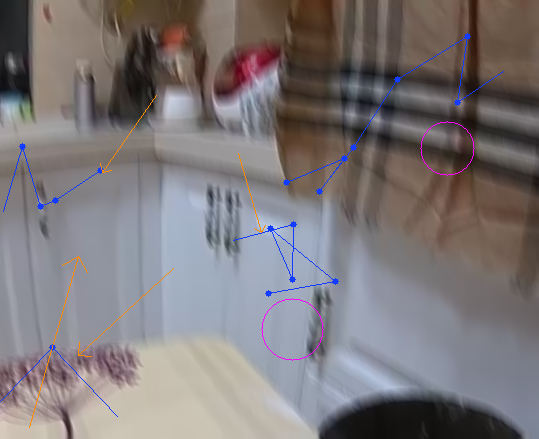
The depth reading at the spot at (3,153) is 0.95 m.
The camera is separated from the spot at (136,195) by 1.20 m.
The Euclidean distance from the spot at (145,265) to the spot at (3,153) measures 0.48 m.
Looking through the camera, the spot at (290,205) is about 0.84 m away.
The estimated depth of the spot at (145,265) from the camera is 1.25 m.
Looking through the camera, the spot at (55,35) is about 1.47 m away.
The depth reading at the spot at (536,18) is 0.41 m.
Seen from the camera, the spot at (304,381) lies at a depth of 0.85 m.
